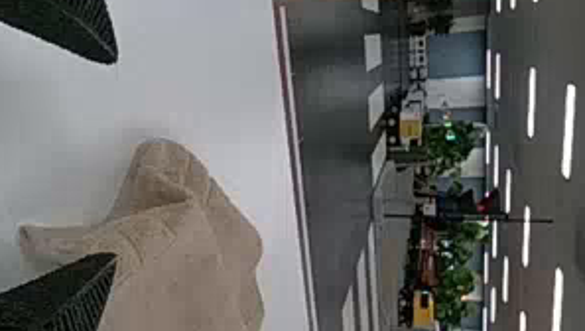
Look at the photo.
[request] Ranking pixel (377, 215) and pixel (50, 75) by distance from the camera, which comes out farther?
[reply] pixel (377, 215)
[request] Quick one: depth of pixel (546, 83), in m? Number only.
[reply] 7.00
[request] Is pixel (150, 148) located more distant from the camera compared to pixel (554, 247)? Reply YES or NO.
[reply] NO.
